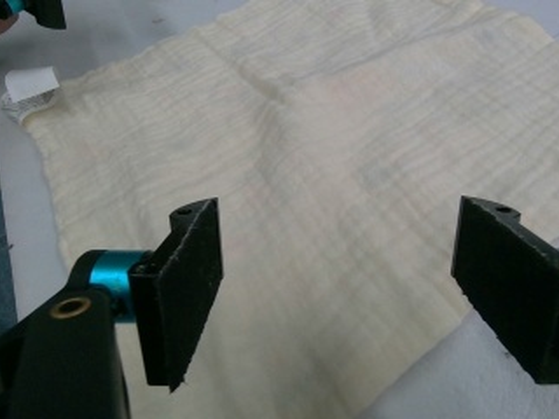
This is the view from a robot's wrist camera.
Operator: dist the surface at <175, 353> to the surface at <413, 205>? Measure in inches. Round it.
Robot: It's about 5 inches.
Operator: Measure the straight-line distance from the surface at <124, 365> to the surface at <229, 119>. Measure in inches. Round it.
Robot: I get 6 inches.
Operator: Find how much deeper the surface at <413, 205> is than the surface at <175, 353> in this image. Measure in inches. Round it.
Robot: Just about 4 inches.
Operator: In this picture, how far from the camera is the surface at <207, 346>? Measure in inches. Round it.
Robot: Looks like 6 inches.
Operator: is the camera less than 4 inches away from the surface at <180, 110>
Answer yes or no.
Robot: No
